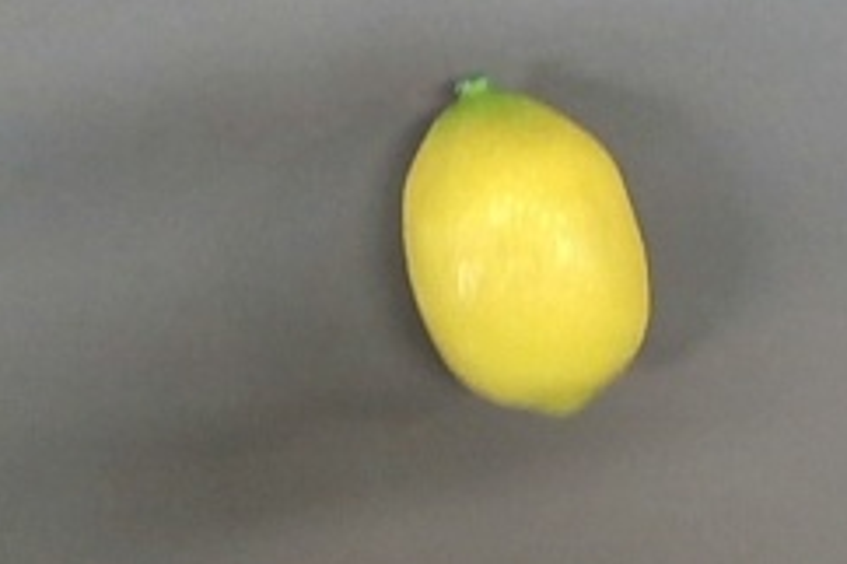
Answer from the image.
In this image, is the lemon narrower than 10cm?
Yes
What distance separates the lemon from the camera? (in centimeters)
Roughly 33.7cm from the viewpoint.
